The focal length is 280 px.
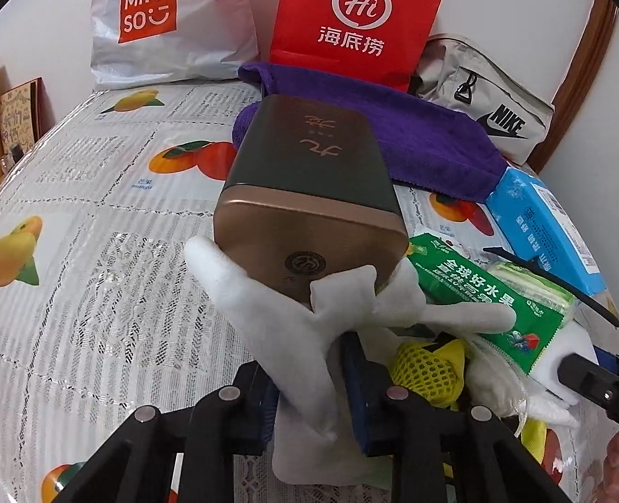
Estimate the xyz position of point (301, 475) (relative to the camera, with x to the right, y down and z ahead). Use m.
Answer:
(-0.004, 0.092, 0.088)

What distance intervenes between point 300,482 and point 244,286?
0.283 feet

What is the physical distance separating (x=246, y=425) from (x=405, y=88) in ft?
1.590

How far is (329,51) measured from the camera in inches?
13.41

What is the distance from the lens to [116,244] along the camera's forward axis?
140 millimetres

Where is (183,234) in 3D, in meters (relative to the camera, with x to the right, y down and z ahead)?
(-0.076, -0.011, 0.157)

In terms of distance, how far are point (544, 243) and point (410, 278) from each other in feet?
0.647

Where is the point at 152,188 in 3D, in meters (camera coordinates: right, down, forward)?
(-0.112, -0.047, 0.176)

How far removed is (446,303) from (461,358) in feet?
0.174

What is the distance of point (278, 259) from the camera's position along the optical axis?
4.72 inches

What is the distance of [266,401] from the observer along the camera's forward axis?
77mm

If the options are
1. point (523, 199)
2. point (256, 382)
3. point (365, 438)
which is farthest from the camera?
point (523, 199)

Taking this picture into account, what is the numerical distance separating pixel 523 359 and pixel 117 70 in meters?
0.518

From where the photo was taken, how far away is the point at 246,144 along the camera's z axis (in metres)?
0.126

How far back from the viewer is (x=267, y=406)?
0.249ft

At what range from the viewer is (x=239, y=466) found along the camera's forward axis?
8.9 cm

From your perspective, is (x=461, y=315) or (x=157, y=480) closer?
(x=157, y=480)

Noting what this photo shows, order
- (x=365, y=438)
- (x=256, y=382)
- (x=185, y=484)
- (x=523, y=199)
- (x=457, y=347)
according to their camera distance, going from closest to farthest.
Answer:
(x=185, y=484)
(x=365, y=438)
(x=256, y=382)
(x=457, y=347)
(x=523, y=199)

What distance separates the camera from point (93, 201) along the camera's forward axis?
15.6cm

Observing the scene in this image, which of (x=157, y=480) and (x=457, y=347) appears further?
(x=457, y=347)

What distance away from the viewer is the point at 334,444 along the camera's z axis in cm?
8.9

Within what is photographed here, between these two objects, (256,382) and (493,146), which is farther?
(493,146)

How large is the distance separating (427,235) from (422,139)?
0.648ft
